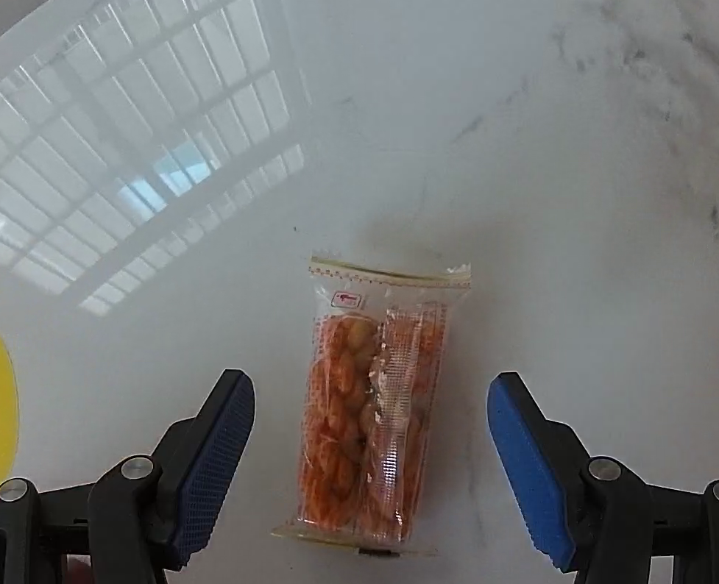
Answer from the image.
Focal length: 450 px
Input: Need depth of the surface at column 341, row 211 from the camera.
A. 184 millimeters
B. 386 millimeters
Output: A. 184 millimeters
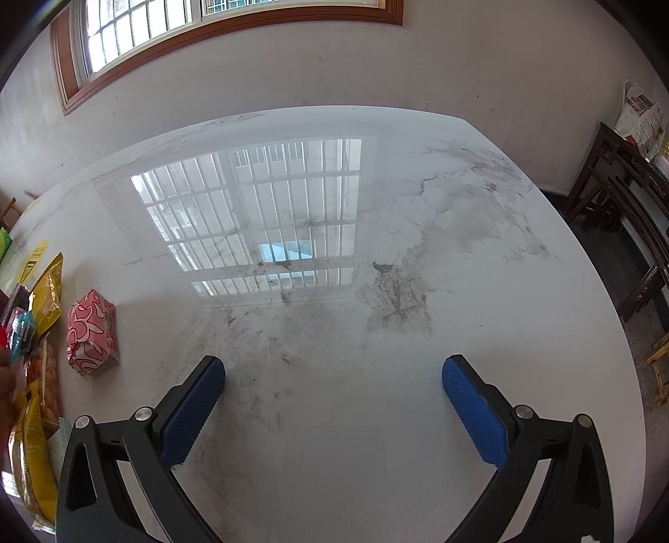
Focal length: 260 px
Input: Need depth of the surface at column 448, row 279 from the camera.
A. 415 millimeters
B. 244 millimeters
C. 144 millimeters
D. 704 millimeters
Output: C. 144 millimeters
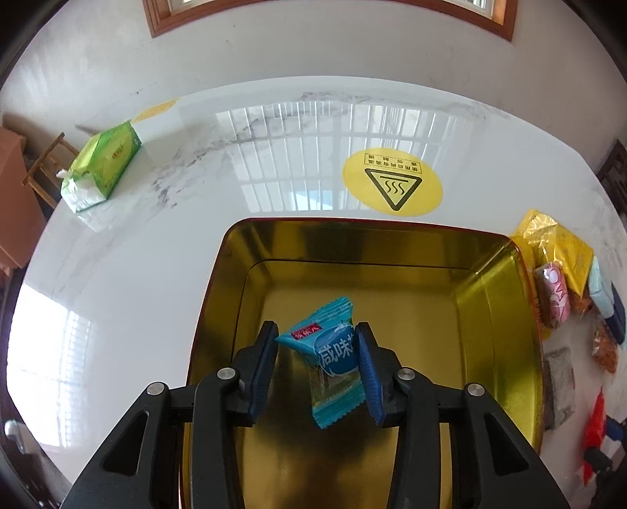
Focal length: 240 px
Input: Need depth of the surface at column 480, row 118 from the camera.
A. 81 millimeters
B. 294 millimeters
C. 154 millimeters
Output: B. 294 millimeters
